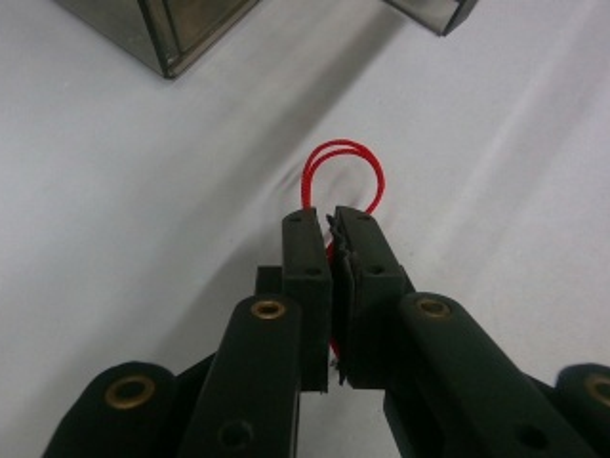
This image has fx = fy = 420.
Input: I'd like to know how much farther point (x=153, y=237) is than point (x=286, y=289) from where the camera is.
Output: Around 4.6 centimeters
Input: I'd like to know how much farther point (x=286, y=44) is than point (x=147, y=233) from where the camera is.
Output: Around 2.6 centimeters
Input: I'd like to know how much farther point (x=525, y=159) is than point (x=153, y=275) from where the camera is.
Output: Around 2.2 centimeters
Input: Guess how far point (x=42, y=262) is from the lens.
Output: Around 11.6 centimeters
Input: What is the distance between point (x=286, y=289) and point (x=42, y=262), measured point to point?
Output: Around 8.3 centimeters
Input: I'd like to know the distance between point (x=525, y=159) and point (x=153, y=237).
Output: Around 12.1 centimeters
